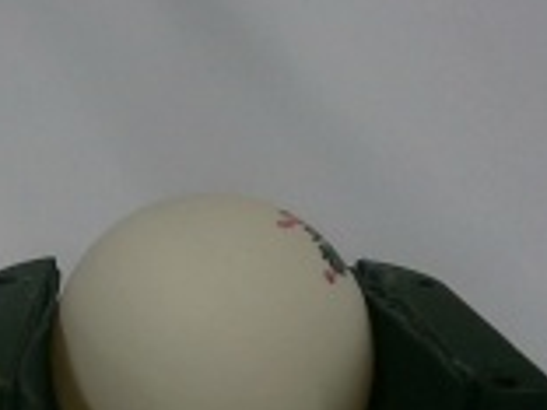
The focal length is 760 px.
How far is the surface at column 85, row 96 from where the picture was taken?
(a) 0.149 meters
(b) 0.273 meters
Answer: (a) 0.149 meters
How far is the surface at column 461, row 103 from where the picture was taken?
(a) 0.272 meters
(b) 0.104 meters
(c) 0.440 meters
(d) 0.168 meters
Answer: (d) 0.168 meters
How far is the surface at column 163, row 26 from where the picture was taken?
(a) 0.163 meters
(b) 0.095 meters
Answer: (a) 0.163 meters
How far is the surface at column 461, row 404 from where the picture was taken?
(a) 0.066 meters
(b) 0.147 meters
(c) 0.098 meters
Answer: (a) 0.066 meters
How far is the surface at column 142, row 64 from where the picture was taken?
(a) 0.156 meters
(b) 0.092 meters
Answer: (a) 0.156 meters
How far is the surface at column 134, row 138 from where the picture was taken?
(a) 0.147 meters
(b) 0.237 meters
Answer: (a) 0.147 meters
